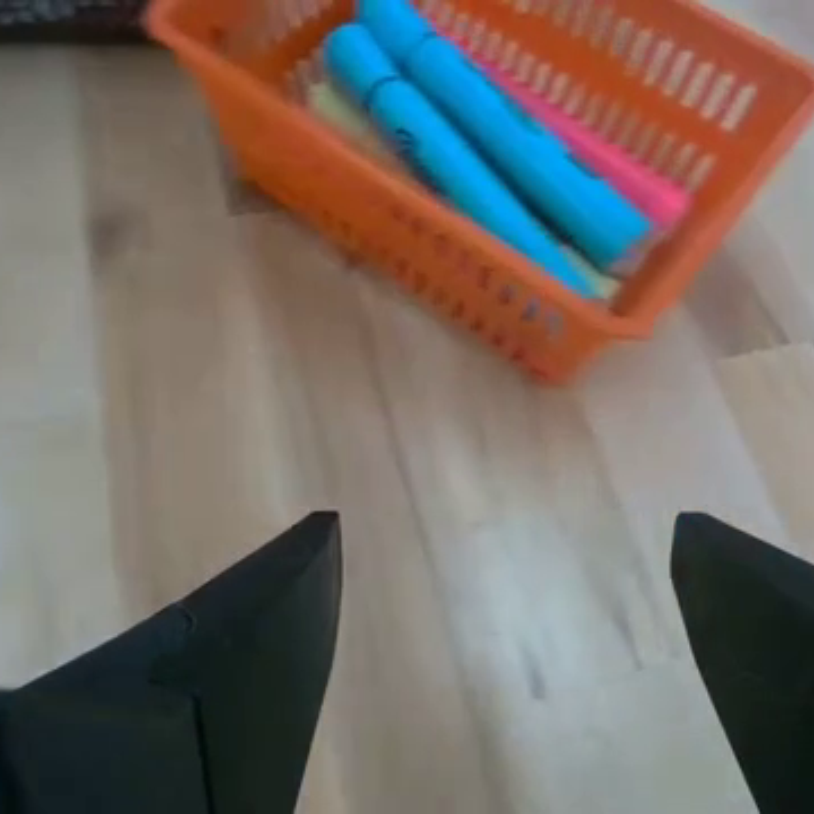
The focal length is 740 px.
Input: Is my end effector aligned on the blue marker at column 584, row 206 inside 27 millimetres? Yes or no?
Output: no
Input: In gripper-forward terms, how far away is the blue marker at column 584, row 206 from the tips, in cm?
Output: The blue marker at column 584, row 206: 11.3 centimetres.
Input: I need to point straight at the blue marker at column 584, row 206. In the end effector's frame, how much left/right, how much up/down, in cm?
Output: It's 2.9 centimetres right and 3.7 centimetres up.
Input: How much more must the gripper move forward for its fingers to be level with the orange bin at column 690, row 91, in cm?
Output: The orange bin at column 690, row 91 is 14.7 centimetres ahead.
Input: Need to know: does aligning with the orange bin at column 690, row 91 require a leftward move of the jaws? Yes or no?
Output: no
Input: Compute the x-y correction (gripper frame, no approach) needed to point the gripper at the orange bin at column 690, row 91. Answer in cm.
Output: Go 6.6 centimetres right and 6.9 centimetres up.
